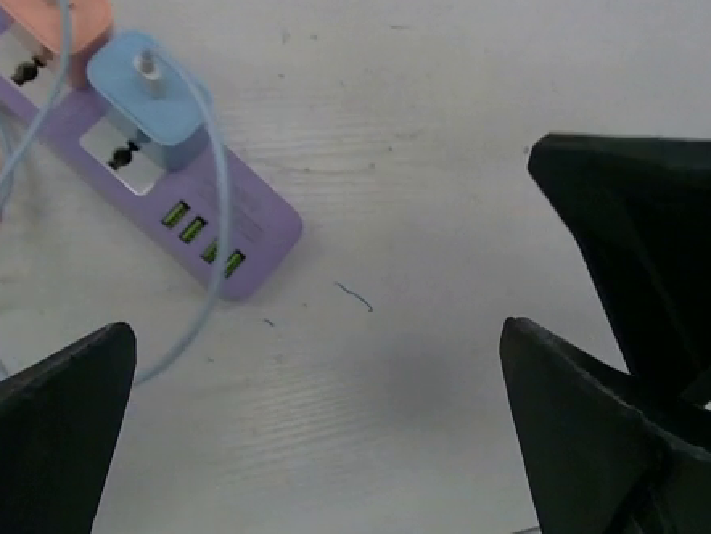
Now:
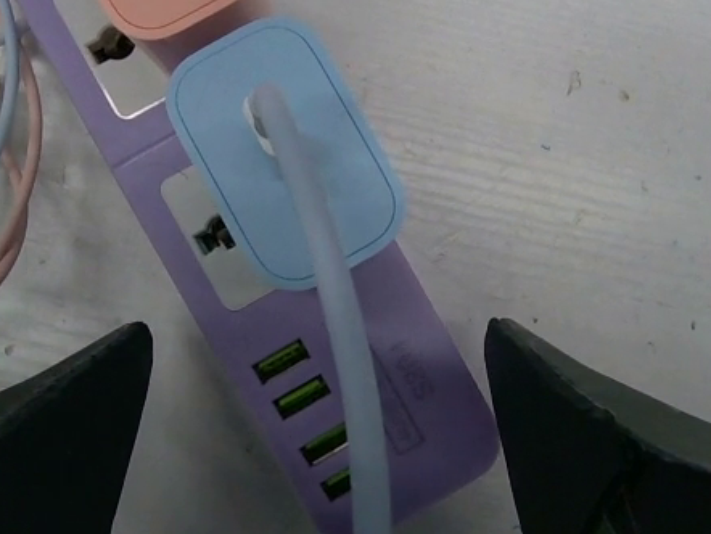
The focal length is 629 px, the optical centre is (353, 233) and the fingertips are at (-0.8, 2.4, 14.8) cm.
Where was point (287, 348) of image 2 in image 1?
[176, 207]
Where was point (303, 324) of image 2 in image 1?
[181, 190]
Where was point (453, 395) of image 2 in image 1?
[270, 204]
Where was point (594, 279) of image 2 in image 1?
[330, 138]
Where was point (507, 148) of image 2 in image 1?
[260, 82]
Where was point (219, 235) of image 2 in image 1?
[118, 161]
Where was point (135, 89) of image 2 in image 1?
[46, 94]
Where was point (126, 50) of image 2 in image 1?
[32, 75]
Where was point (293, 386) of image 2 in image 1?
[186, 226]
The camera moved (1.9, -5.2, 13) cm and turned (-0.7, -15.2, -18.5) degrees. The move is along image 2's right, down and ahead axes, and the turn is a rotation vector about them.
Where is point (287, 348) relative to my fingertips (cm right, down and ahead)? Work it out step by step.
Same point in image 1: (176, 207)
Lens distortion: small
Without the rotation = (176, 207) rotated by (0.7, 15.2, 18.5) degrees = (362, 174)
Parallax in y = 174 - 348 = -174 px
Pixels from centre = 174 - 233 = -59 px
Depth = (focal length * move down - pixels from centre * move ahead) / parallax = (629 * (-5.2) - (-59) * 13) / (-174) = (-3270.8 - (-767)) / (-174) = -2503.8 / (-174) = 14.4 cm
Right of the camera = (x - centre x) * depth / focal length = (287 - 353) * 14.4 / 629 = -1.5 cm
Down from the camera = (y - centre y) * depth / focal length = (348 - 233) * 14.4 / 629 = 2.6 cm
From the fingertips = (right, down, depth) - fingertips = (-1.5, 2.6, 14.4) - (-0.8, 2.4, 14.8) = (-0.7, 0.2, -0.4) cm
Is that point where the fingertips would close? yes
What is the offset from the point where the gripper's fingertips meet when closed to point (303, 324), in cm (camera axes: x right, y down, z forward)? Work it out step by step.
Same point in image 1: (181, 190)
Lens distortion: small
Without the rotation = (181, 190) rotated by (0.7, 15.2, 18.5) degrees = (372, 159)
Parallax in y = 159 - 324 = -165 px
Pixels from centre = 159 - 233 = -74 px
Depth = (focal length * move down - pixels from centre * move ahead) / parallax = (629 * (-5.2) - (-74) * 13) / (-165) = (-3270.8 - (-962)) / (-165) = -2308.8 / (-165) = 14.0 cm
Right of the camera = (x - centre x) * depth / focal length = (303 - 353) * 14.0 / 629 = -1.1 cm
Down from the camera = (y - centre y) * depth / focal length = (324 - 233) * 14.0 / 629 = 2.0 cm
From the fingertips = (right, down, depth) - fingertips = (-1.1, 2.0, 14.0) - (-0.8, 2.4, 14.8) = (-0.3, -0.4, -0.8) cm
Is that point where the fingertips would close? yes
